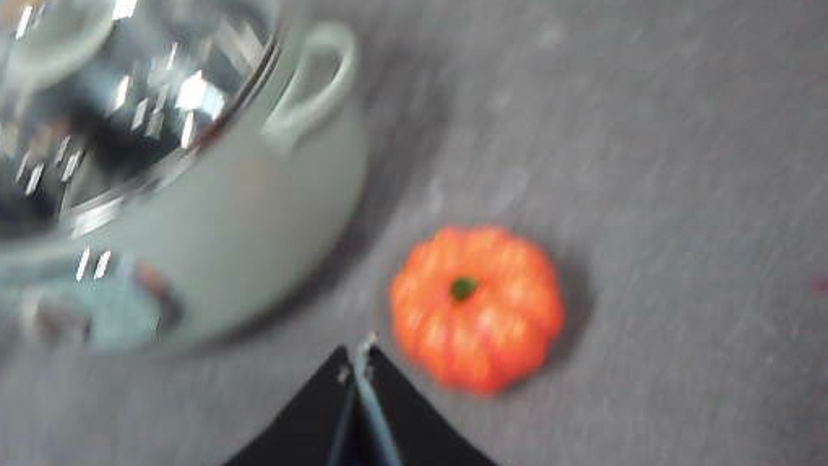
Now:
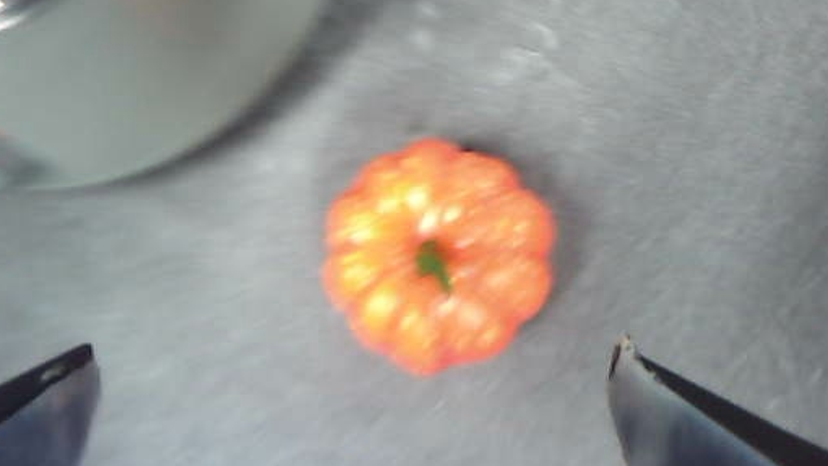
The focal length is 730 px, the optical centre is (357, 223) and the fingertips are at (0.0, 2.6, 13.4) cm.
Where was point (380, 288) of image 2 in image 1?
[433, 318]
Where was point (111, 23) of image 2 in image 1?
[224, 184]
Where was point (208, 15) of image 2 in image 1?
[283, 182]
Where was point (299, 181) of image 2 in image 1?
[367, 308]
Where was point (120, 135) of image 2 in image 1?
[237, 274]
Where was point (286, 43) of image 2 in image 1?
[340, 213]
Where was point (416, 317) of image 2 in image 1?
[462, 331]
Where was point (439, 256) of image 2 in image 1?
[468, 285]
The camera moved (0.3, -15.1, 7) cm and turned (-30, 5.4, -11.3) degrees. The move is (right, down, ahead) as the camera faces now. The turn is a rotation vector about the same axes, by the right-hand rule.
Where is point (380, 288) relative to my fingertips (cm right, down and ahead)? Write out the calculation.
Same point in image 1: (433, 318)
Lens distortion: small
Corrected for the turn = (433, 318) rotated by (30, -5.4, 11.3) degrees = (384, -70)
Parallax in y = -70 − 288 = -358 px
Pixels from centre = -70 − 223 = -293 px
Depth = (focal length × move down − pixels from centre × move ahead) / parallax = (730 × (-15.1) − (-293) × 7) / (-358) = (-11023 − (-2051)) / (-358) = -8972 / (-358) = 25.1 cm
Right of the camera = (x − centre x) × depth / focal length = (380 − 357) × 25.1 / 730 = 0.8 cm
Down from the camera = (y − centre y) × depth / focal length = (288 − 223) × 25.1 / 730 = 2.2 cm
From the fingertips = (right, down, depth) − fingertips = (0.8, 2.2, 25.1) − (0.0, 2.6, 13.4) = (0.8, -0.4, 11.7) cm
Between the fingers? no
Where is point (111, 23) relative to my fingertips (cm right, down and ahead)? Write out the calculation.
Same point in image 1: (224, 184)
Lens distortion: small
Corrected for the turn = (224, 184) rotated by (30, -5.4, 11.3) degrees = (172, -299)
Parallax in y = -299 − 23 = -322 px
Pixels from centre = -299 − 223 = -522 px
Depth = (focal length × move down − pixels from centre × move ahead) / parallax = (730 × (-15.1) − (-522) × 7) / (-322) = (-11023 − (-3654)) / (-322) = -7369 / (-322) = 22.9 cm
Right of the camera = (x − centre x) × depth / focal length = (111 − 357) × 22.9 / 730 = -7.7 cm
Down from the camera = (y − centre y) × depth / focal length = (23 − 223) × 22.9 / 730 = -6.3 cm
From the fingertips = (right, down, depth) − fingertips = (-7.7, -6.3, 22.9) − (0.0, 2.6, 13.4) = (-7.7, -8.9, 9.5) cm
Between the fingers? no
